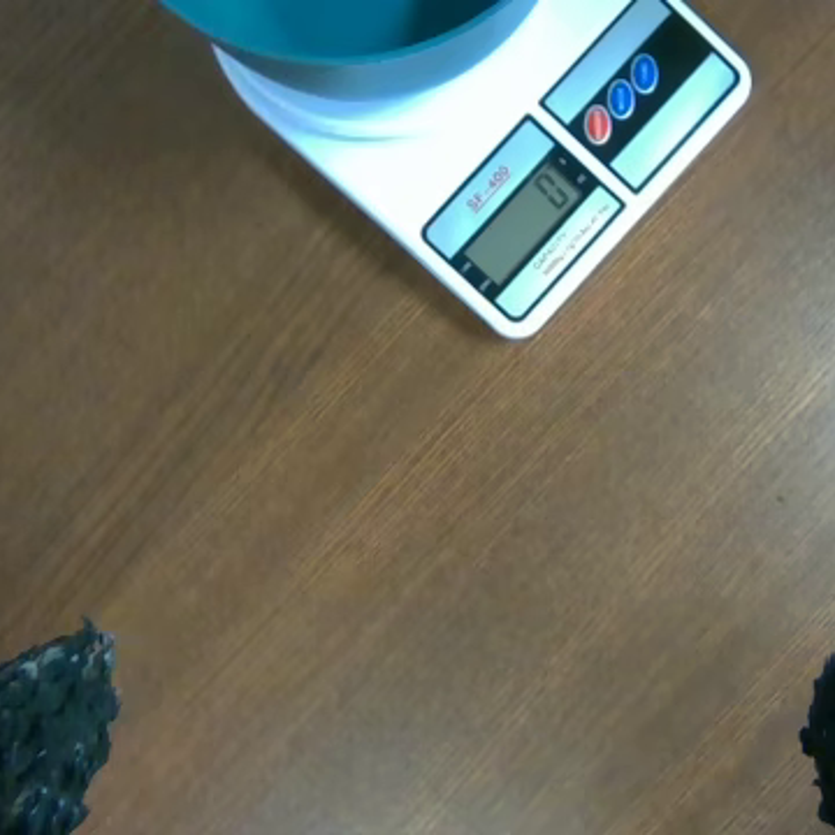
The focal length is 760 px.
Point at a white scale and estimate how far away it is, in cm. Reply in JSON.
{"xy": [506, 165], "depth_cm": 30.9}
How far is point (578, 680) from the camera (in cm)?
31.6
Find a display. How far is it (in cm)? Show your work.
Location: (548, 198)
Endpoints: (481, 268), (565, 178)
Size in pixels = √((565 − 481)² + (268 − 178)²) = 123 px
True size ≈ 5.1 cm
Distance = focal length × true size / size in pixels = 760 × 5.1 / 123 = 31.5 cm
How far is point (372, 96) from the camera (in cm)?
27.8
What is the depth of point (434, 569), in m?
0.321
